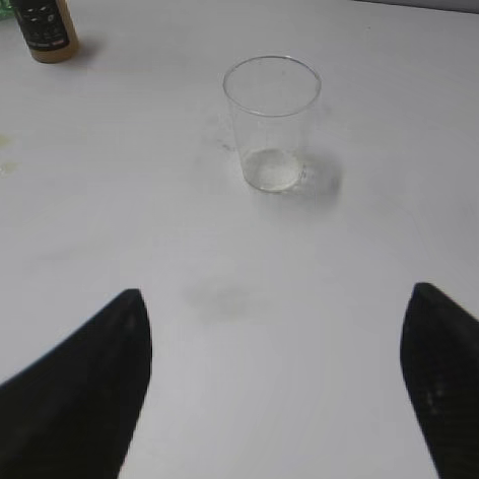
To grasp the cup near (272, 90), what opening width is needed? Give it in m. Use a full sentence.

A grasp on the cup near (272, 90) requires a jaw opening of about 0.061 m.

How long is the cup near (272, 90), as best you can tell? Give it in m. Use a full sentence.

End to end, the cup near (272, 90) spans about 0.104 m.

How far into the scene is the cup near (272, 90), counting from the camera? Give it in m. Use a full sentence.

The image puts the cup near (272, 90) at a depth of 0.416 m.

